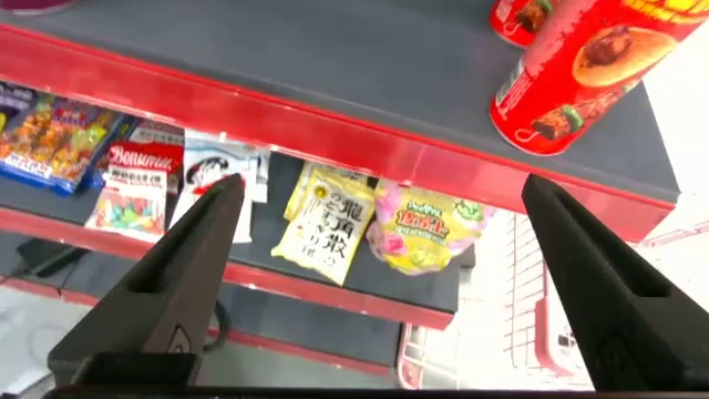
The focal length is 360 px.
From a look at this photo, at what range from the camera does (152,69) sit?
0.826 ft

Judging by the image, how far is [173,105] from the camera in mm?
265

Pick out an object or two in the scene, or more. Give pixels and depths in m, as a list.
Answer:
- red can (587,67): 0.205 m

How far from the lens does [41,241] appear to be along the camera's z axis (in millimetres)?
915

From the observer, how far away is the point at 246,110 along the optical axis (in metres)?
0.262

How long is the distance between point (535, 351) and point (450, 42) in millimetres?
360

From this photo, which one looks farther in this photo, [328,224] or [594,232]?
[328,224]

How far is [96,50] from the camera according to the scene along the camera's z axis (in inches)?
9.93

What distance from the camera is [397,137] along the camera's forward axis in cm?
26.3

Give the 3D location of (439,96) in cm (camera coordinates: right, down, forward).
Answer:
(6.6, -8.0, 27.9)

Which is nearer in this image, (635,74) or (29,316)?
(635,74)

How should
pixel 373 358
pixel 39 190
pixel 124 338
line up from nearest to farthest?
pixel 124 338 < pixel 39 190 < pixel 373 358

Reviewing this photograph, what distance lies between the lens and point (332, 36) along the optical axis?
297 mm

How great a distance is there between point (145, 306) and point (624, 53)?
0.245m

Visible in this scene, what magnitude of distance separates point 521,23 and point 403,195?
10.96 inches

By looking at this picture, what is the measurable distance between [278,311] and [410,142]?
81.2 centimetres

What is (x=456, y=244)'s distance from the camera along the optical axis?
0.562 metres

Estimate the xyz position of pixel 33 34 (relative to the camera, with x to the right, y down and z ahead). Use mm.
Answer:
(-220, -115, 250)
